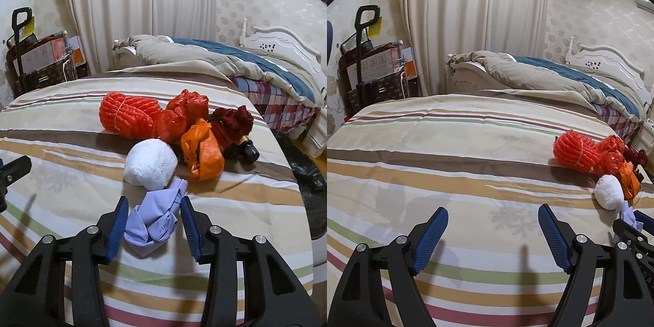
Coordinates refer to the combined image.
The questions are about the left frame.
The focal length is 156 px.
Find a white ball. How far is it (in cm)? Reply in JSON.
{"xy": [150, 168], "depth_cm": 12.6}
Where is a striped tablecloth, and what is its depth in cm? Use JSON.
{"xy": [54, 141], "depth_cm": 19.6}
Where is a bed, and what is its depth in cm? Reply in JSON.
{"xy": [242, 65], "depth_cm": 41.9}
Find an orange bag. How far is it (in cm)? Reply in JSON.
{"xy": [201, 155], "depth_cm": 13.6}
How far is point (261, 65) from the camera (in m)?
0.503
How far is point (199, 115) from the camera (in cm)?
16.1
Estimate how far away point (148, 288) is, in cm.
8.7
